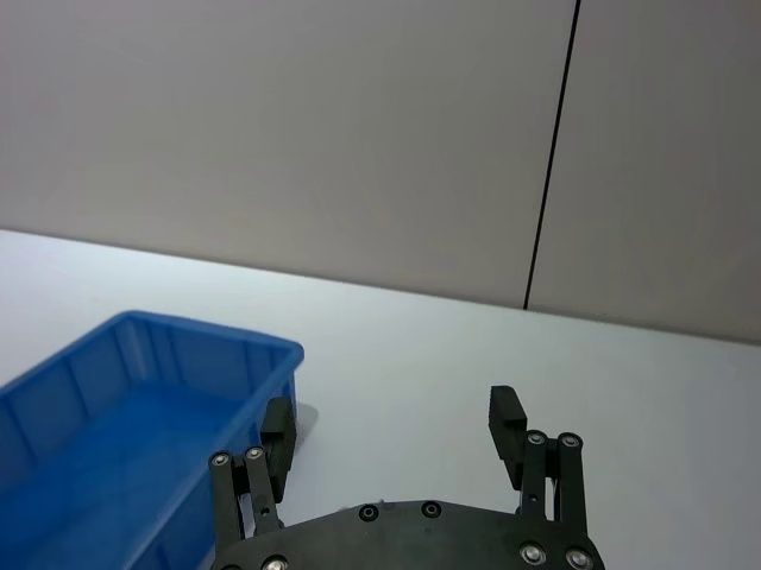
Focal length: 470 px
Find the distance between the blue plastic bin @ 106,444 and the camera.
That's 0.361 metres.
